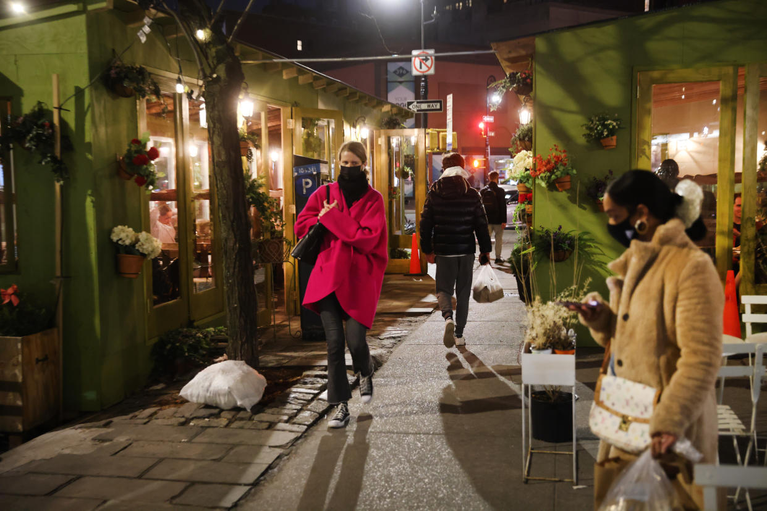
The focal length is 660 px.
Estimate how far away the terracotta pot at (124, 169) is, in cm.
593.0
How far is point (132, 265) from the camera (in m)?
5.902
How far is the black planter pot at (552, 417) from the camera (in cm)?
454.7
